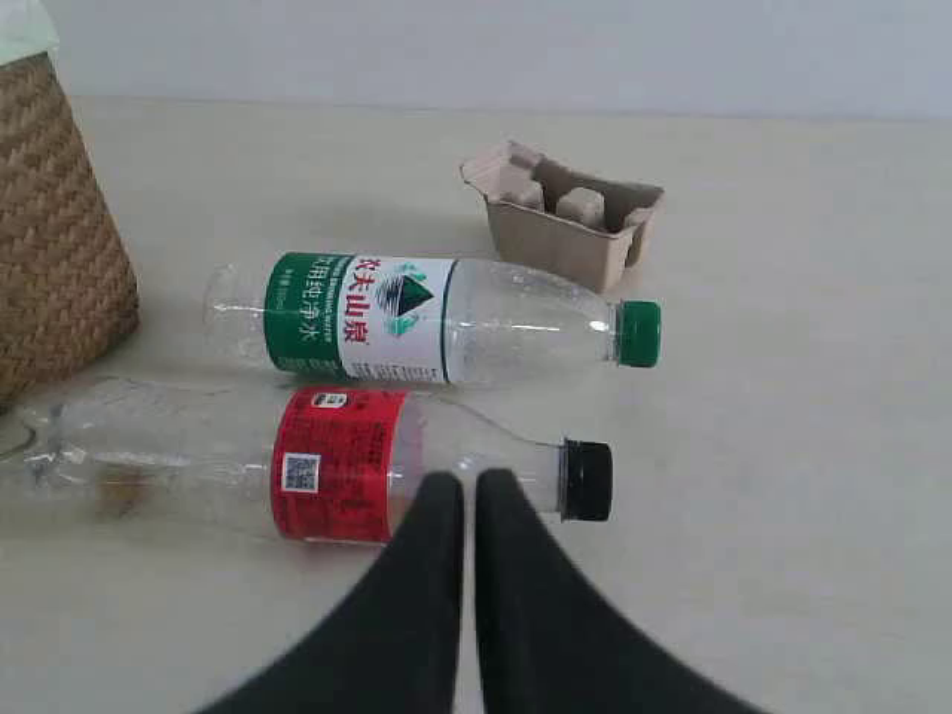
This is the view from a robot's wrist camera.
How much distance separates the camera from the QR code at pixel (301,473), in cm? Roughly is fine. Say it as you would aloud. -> twenty-eight centimetres
